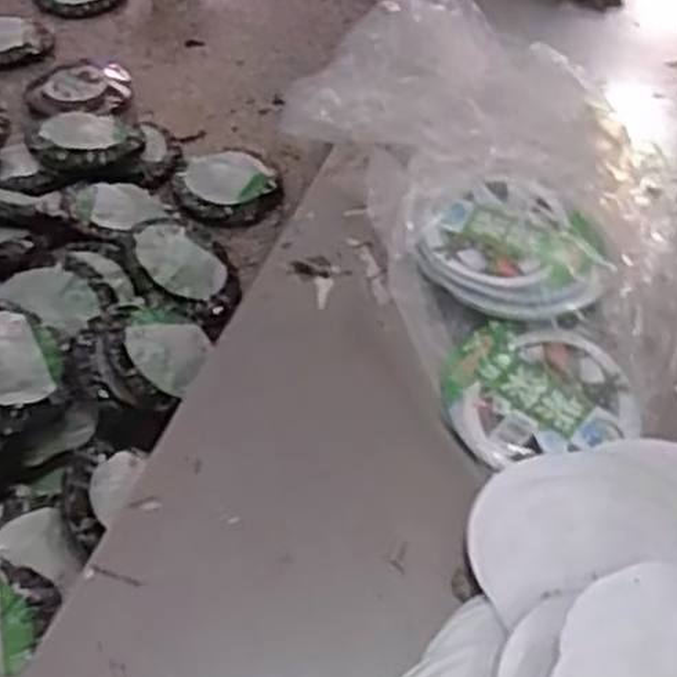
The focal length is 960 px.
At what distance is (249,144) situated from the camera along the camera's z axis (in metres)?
1.849

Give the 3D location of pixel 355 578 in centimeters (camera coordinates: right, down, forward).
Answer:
(1.0, 12.6, 52.0)

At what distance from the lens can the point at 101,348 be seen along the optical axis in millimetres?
1350

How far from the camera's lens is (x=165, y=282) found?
57.99 inches

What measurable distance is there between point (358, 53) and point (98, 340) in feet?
2.395

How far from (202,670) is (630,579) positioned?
218mm

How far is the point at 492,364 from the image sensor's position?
609 millimetres

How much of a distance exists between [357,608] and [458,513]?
7.9 cm

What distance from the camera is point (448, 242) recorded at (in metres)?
0.647

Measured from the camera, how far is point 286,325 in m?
0.628

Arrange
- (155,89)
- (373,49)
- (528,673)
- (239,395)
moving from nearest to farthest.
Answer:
1. (528,673)
2. (239,395)
3. (373,49)
4. (155,89)

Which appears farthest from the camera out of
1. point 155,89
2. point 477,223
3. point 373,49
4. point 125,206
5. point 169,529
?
point 155,89

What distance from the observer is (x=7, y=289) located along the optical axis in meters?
1.394

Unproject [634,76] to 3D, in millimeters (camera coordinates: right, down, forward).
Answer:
(274, -241, 849)

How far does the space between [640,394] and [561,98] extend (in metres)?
0.221

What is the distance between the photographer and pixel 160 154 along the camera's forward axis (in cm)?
176.5

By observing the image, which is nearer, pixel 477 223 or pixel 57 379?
pixel 477 223

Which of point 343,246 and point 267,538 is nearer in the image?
point 267,538

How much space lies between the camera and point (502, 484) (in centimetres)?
54.8

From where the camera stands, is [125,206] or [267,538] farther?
[125,206]

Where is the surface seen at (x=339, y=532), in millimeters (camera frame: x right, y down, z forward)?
(1, 106, 539)

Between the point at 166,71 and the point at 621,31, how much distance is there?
50.89 inches

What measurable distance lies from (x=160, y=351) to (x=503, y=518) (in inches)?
35.07
